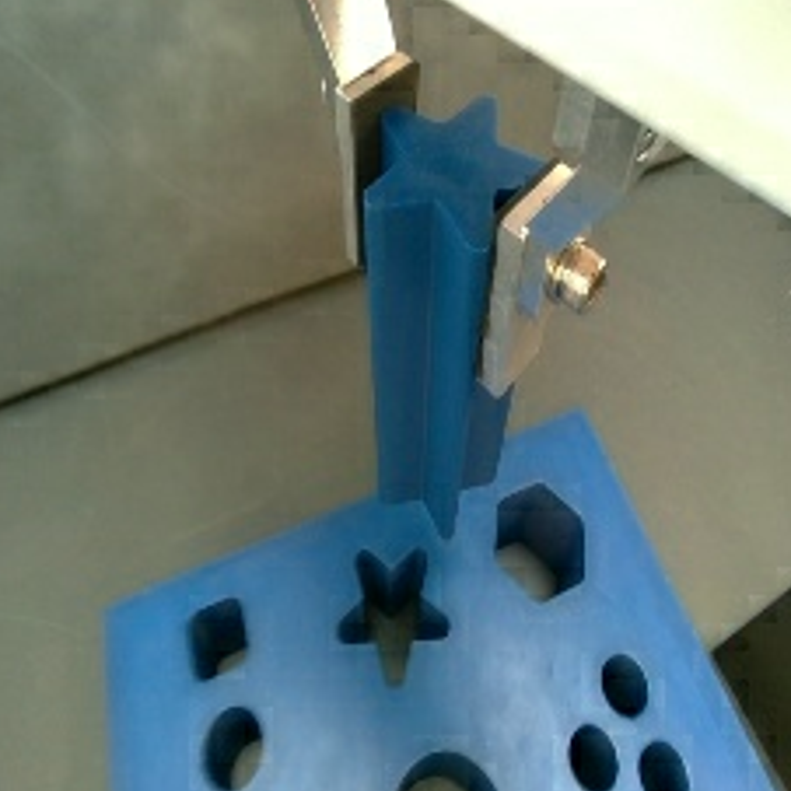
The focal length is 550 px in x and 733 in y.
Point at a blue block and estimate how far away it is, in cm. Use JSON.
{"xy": [596, 712], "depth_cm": 21.5}
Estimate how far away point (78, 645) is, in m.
0.268
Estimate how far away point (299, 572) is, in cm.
23.7
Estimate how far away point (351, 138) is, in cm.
13.2
